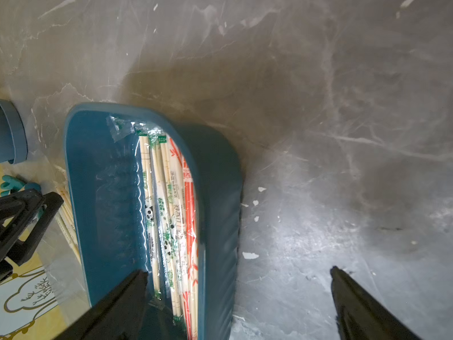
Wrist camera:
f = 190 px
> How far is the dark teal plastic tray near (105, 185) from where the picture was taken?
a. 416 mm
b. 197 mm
b
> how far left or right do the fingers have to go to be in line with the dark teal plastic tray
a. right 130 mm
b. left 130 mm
b
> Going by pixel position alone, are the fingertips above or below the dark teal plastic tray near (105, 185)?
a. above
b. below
b
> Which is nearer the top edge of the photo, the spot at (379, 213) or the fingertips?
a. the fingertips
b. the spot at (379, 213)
b
